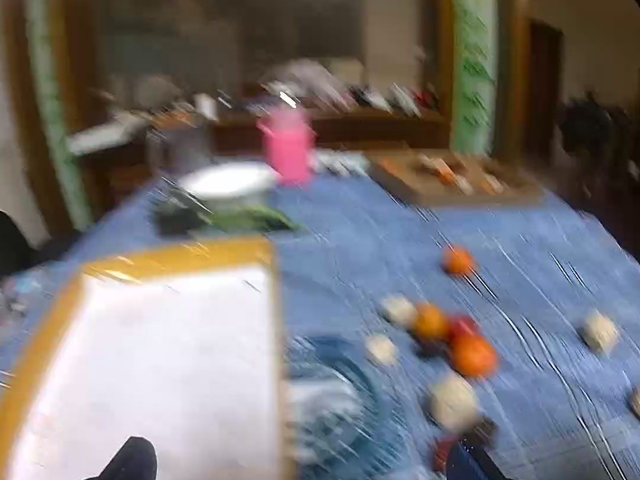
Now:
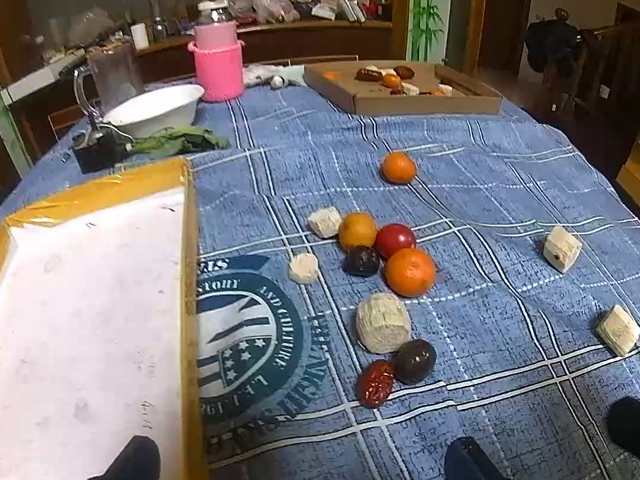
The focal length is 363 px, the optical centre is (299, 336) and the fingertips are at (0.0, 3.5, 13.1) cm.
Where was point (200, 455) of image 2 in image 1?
out of view
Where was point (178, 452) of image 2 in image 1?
out of view
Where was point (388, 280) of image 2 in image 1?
[453, 363]
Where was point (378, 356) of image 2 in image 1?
[449, 431]
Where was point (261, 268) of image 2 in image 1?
[340, 347]
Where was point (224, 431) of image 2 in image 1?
out of view
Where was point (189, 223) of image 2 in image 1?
[274, 301]
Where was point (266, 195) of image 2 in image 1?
[341, 280]
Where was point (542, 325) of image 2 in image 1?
[585, 403]
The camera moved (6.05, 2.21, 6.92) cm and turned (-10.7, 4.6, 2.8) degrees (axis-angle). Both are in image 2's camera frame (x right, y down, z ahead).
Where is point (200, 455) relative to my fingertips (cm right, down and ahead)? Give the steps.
In image 1: out of view, so can't triangulate
Depth by eye ≈ 17.3 cm
Right of the camera ≈ -5.0 cm
Down from the camera ≈ 6.1 cm
From the fingertips = (right, down, depth) - fingertips = (-5.0, 6.1, 17.3) - (0.0, 3.5, 13.1) = (-5.0, 2.6, 4.2) cm
Between the fingers? no
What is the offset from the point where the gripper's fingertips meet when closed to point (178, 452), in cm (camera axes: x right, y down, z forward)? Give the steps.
In image 1: out of view, so can't triangulate
Depth by eye ≈ 18.9 cm
Right of the camera ≈ -6.8 cm
Down from the camera ≈ 6.5 cm
From the fingertips = (right, down, depth) - fingertips = (-6.8, 6.5, 18.9) - (0.0, 3.5, 13.1) = (-6.8, 3.0, 5.8) cm
Between the fingers? no
